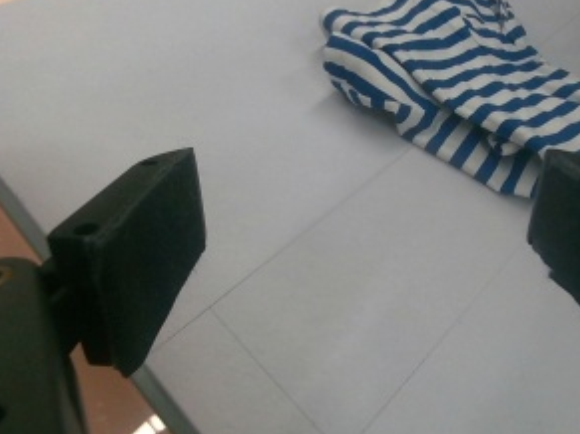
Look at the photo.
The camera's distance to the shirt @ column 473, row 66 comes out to twenty-nine centimetres.
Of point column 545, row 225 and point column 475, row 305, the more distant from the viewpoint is point column 475, row 305.
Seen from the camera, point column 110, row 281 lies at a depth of seven centimetres.
